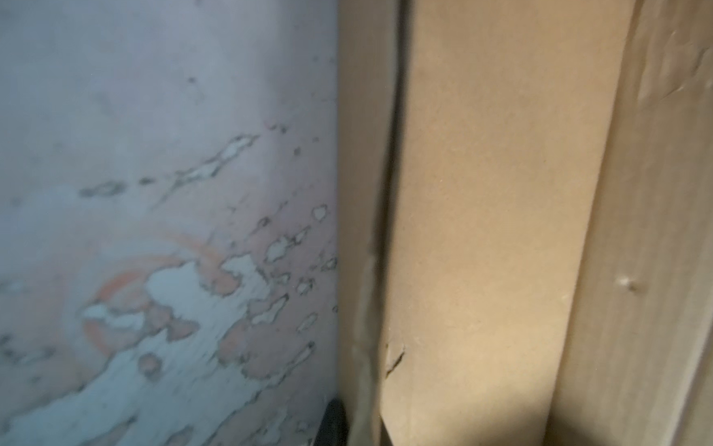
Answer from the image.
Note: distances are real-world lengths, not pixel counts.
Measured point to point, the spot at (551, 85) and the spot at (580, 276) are 91 mm apart.
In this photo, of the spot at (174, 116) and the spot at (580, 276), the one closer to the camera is the spot at (174, 116).
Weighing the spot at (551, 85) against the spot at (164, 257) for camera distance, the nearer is the spot at (164, 257).
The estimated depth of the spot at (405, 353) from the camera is 97 mm.
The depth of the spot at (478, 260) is 109 mm.
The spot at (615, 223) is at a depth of 138 mm.
